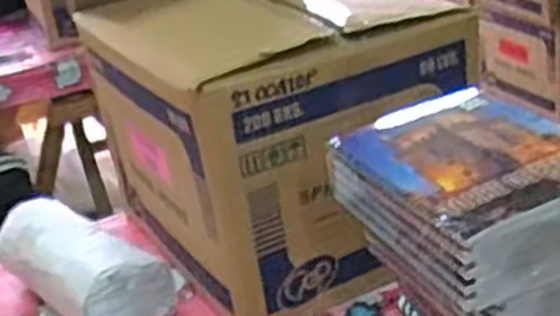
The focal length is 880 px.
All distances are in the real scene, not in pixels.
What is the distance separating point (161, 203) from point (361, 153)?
422 mm

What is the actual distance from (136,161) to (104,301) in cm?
21.0

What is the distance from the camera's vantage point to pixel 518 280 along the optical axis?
23.01 inches

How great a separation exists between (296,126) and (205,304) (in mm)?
270

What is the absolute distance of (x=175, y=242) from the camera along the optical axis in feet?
3.501

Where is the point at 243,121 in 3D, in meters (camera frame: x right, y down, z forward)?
(-0.036, -0.035, 0.862)

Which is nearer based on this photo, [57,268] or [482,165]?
[482,165]

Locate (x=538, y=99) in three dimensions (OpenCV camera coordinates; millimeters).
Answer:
(708, -159, 2375)

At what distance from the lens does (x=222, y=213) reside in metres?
0.886

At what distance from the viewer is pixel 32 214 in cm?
111.9

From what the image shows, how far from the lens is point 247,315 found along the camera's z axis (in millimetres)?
942

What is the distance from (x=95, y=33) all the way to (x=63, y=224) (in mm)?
232

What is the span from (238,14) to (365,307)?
34.9 cm

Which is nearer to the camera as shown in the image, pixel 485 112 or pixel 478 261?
pixel 478 261

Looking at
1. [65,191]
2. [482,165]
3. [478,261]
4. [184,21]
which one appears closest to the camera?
[478,261]

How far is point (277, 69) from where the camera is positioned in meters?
0.850

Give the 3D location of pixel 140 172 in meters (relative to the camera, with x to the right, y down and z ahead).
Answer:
(-0.174, 0.018, 1.104)

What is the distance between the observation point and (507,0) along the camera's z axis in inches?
92.69

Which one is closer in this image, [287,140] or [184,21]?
[287,140]

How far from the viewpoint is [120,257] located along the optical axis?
3.192ft

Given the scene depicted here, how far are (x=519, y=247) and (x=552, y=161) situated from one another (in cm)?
7.7

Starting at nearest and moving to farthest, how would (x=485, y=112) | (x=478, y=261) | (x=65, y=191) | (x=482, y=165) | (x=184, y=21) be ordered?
(x=478, y=261)
(x=482, y=165)
(x=485, y=112)
(x=184, y=21)
(x=65, y=191)

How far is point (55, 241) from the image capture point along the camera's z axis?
40.97 inches
